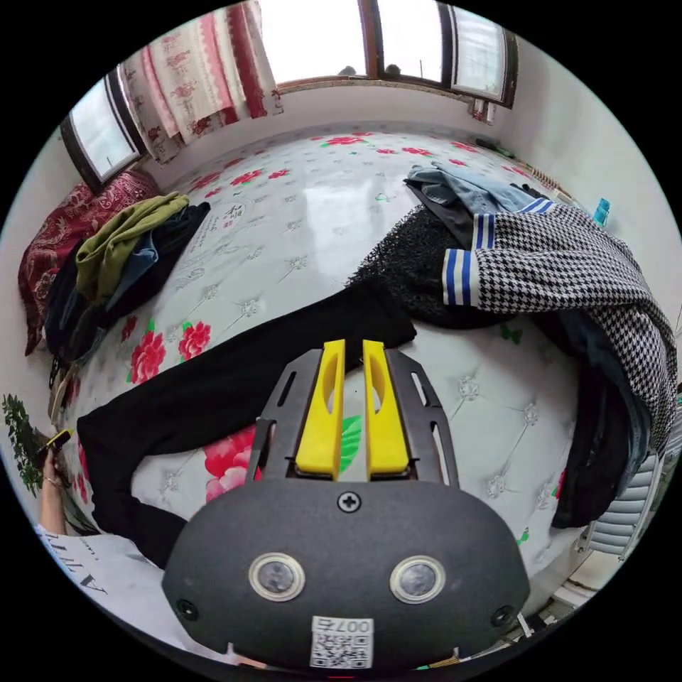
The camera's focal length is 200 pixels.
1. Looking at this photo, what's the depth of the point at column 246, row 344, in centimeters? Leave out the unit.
30.6
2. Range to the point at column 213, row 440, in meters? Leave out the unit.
0.255
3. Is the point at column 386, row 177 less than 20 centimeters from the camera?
no
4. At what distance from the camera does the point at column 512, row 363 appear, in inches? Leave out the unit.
10.1
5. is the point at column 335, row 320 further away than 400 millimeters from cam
no
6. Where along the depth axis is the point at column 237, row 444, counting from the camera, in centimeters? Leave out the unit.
25.3
